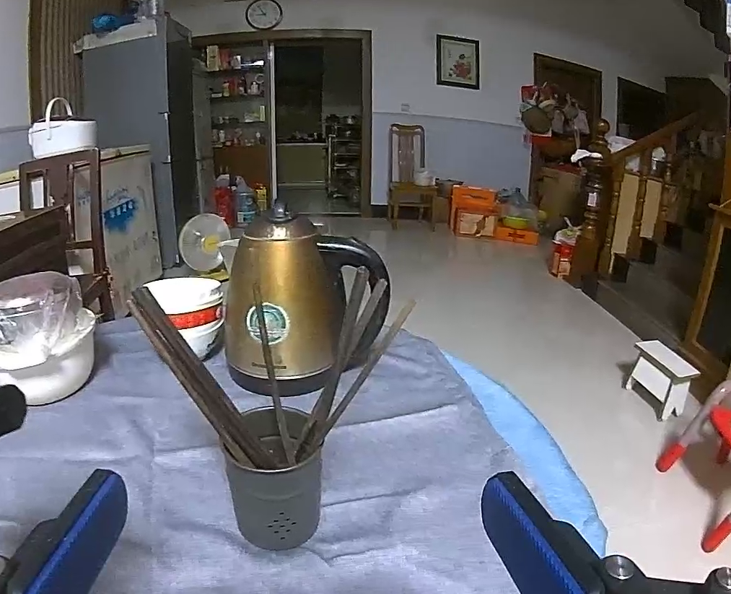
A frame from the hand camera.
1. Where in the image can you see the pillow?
No pillow in this image
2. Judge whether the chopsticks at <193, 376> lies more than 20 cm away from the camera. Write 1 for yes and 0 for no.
1
